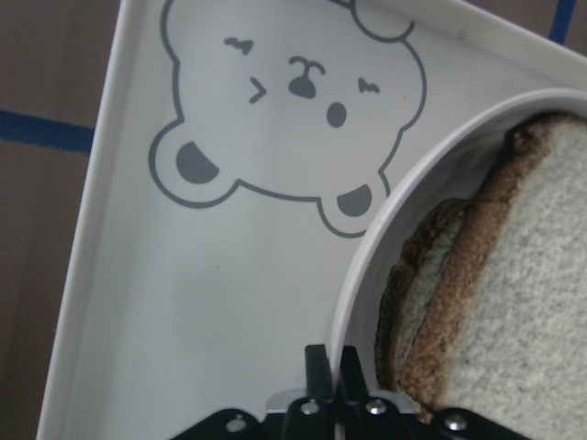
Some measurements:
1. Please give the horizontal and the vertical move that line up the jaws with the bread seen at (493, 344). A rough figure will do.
72 mm right and 3 mm up
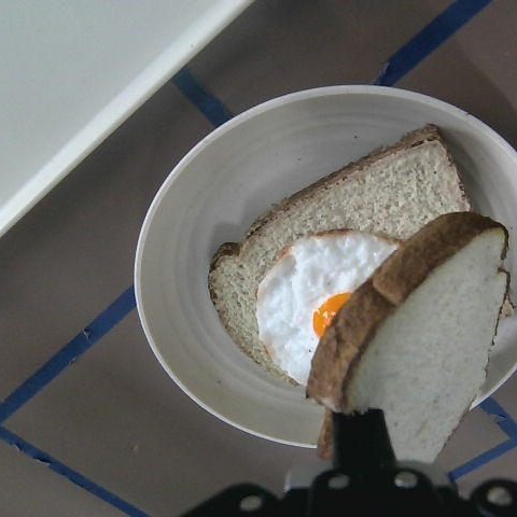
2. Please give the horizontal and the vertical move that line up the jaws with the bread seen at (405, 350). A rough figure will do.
14 mm right and 32 mm up
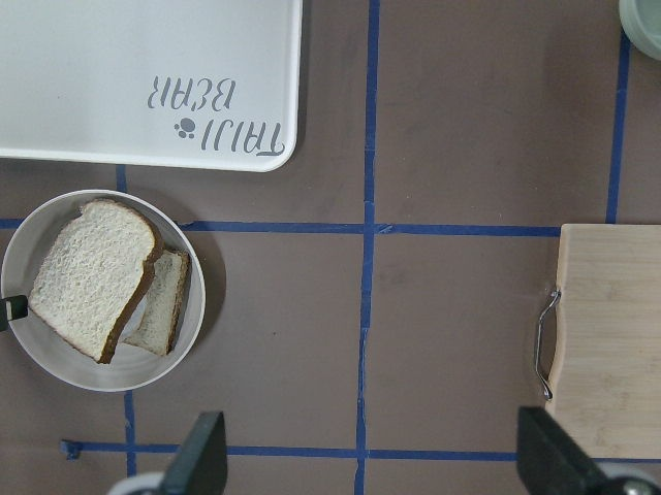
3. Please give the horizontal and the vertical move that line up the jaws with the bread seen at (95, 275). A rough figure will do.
236 mm left and 5 mm up
